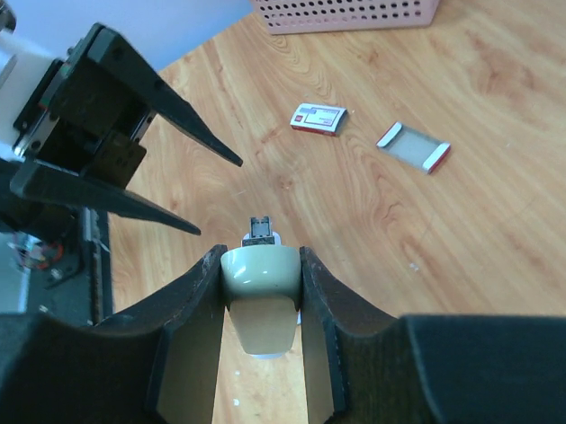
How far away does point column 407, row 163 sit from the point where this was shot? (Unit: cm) approx. 39.3 cm
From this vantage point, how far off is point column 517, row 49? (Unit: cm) approx. 41.0 cm
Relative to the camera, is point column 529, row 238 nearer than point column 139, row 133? nope
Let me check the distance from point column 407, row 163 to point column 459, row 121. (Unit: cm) approx. 7.7 cm
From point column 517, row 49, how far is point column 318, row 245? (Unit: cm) approx. 33.1 cm
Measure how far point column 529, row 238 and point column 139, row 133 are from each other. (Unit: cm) approx. 34.8 cm
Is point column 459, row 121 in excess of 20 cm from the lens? yep
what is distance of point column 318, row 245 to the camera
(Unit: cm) approx. 38.9 cm
